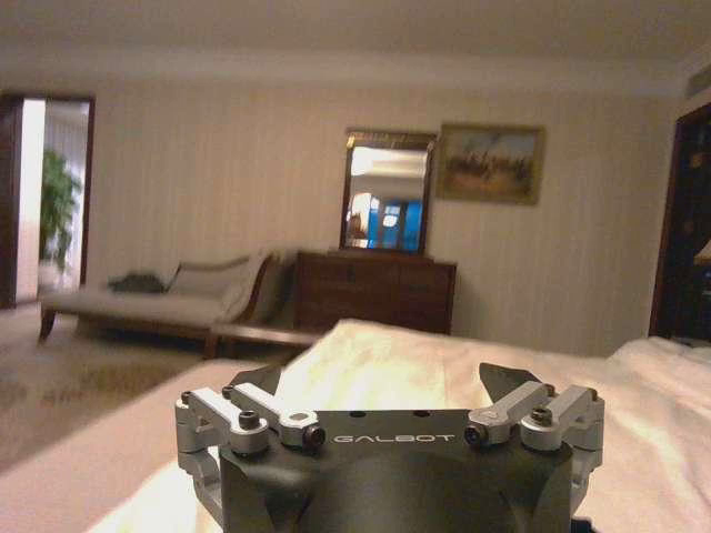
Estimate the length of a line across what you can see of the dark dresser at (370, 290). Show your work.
True size ≈ 110.6 cm
Opposite edges: (296, 289), (453, 293)
Size in the image = √((453 − 296)² + (293 − 289)²) = 157 px
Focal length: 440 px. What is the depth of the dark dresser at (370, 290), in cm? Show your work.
Distance = focal length × true size / size in the image = 440 × 110.6 / 157 = 310.0 cm
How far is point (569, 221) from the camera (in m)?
3.340
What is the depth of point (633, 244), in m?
3.286
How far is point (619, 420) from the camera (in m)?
0.899
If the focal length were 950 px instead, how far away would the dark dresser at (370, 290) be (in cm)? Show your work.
Distance = focal length × true size / size in the image = 950 × 110.6 / 157 = 669.2 cm
